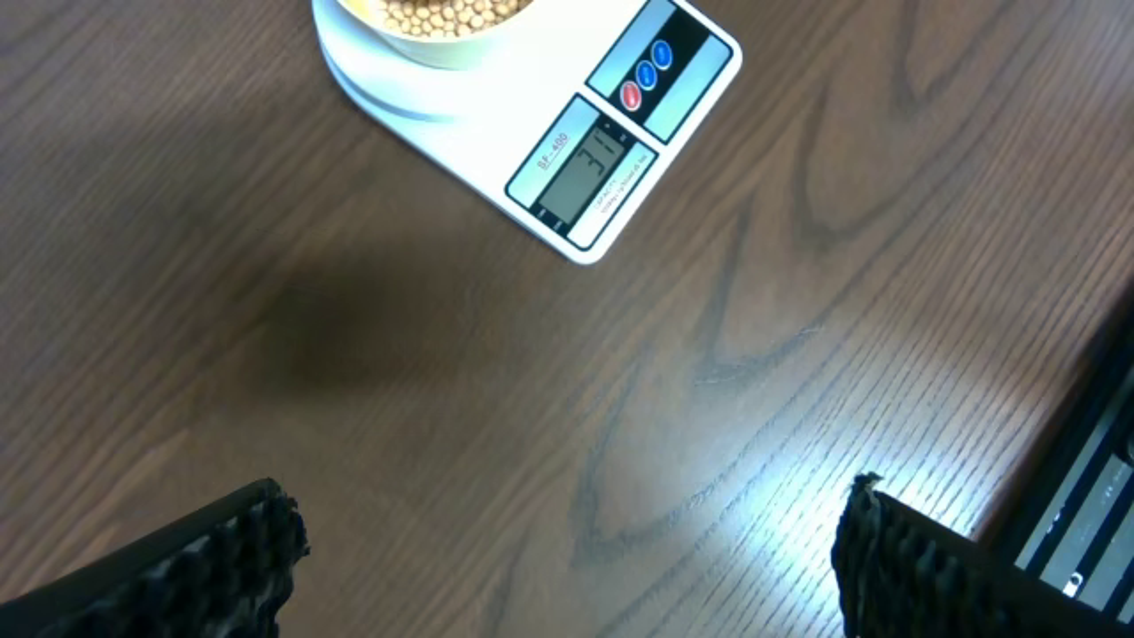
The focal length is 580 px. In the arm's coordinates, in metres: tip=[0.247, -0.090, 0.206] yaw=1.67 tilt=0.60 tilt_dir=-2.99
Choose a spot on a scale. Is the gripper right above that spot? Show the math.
Scale: at (560, 124)
Going straight down, the gripper lands at: (582, 438)
Gap right in the picture ≈ -0.013 m
Gap up in the picture ≈ 0.165 m
Picture right, in the arm's axes = (cos(yaw), sin(yaw)) = (cos(1.67), sin(1.67)) = (-0.099, 0.995)
Picture up, in the arm's axes = (-sin(yaw), cos(yaw)) = (-0.995, -0.099)
Move = gap right * picture right + gap up * picture up = -0.013 * (-0.099, 0.995) + 0.165 * (-0.995, -0.099) = (-0.163, -0.029) m
Target = tip + move = (0.247, -0.090) + (-0.163, -0.029) = (0.084, -0.119) m
Distance to move = sqrt((-0.163)^2 + (-0.029)^2) = 0.166 m
Lined up (within 0.02 m)? 0.166 >= 0.02, so no
